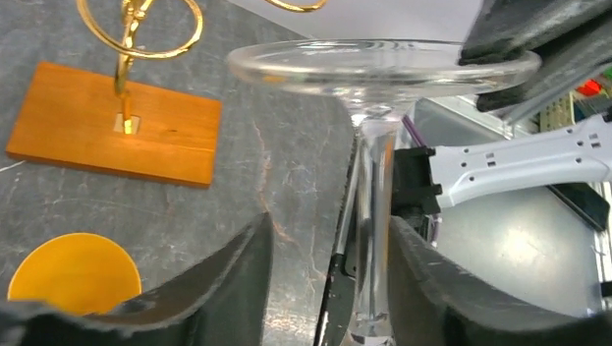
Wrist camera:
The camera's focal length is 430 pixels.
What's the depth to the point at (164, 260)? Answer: Maybe 49.0 centimeters.
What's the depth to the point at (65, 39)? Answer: Maybe 55.2 centimeters.
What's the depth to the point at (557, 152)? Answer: Maybe 42.1 centimeters.
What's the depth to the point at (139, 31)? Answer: Maybe 59.4 centimeters.
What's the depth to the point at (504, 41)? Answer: Maybe 9.0 centimeters.
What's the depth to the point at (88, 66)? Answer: Maybe 55.0 centimeters.
